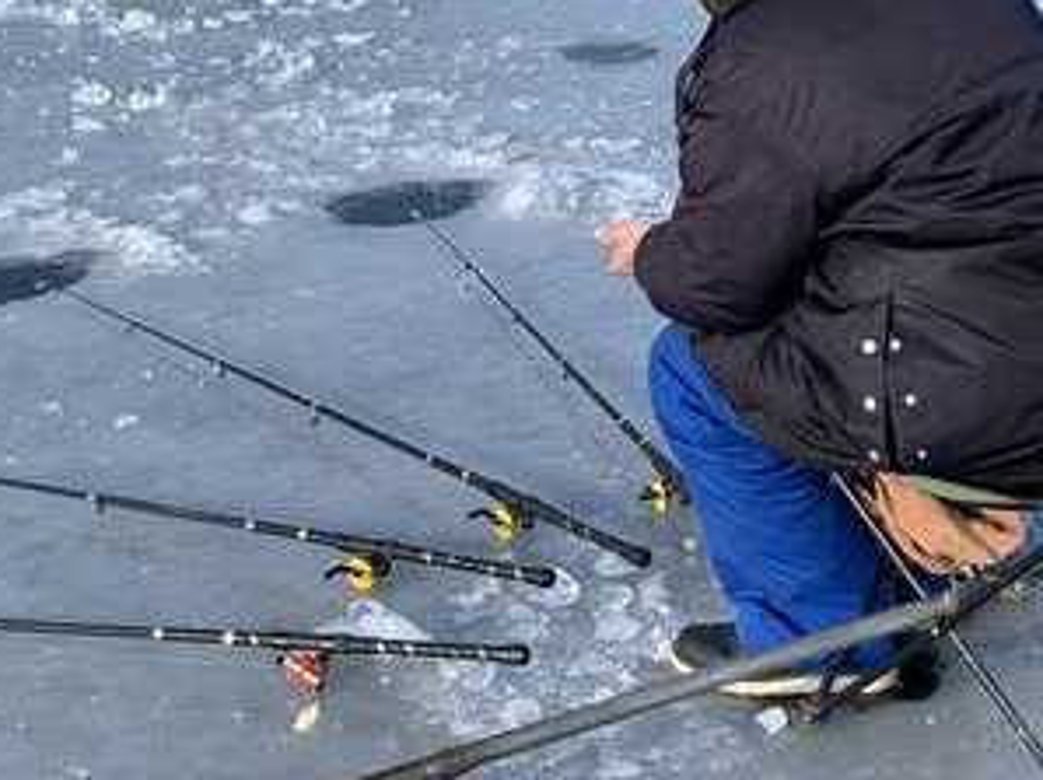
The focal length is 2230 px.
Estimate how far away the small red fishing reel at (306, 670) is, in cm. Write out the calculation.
Endpoints: (276, 657), (331, 657)
Physical size ≈ 7.7 cm
Size in the image = 331 - 276 = 55 px
Distance from the camera = focal length × physical size / size in the image = 2230 × 7.7 / 55 = 312.2 cm
